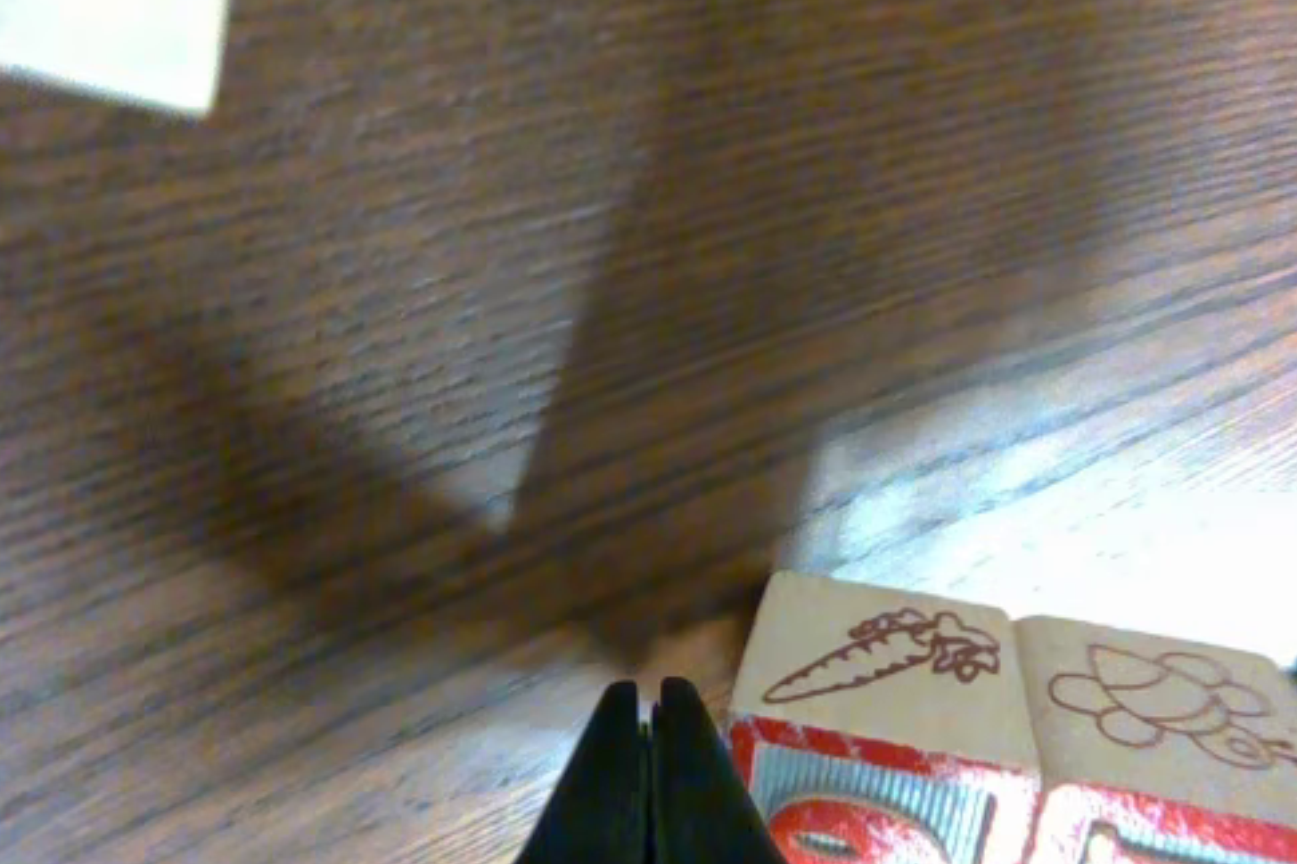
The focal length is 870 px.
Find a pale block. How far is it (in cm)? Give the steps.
Position in the image: (881, 726)
Endpoints: (731, 722), (1035, 770)
Size in pixels = sqrt((1035 - 731)^2 + (770 - 722)^2) = 308 px
Real size ≈ 2.9 cm
Depth = focal length * real size / size in pixels = 870 * 2.9 / 308 = 8.2 cm
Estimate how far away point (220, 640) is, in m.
0.082
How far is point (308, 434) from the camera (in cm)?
8.0
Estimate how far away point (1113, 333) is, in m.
0.141
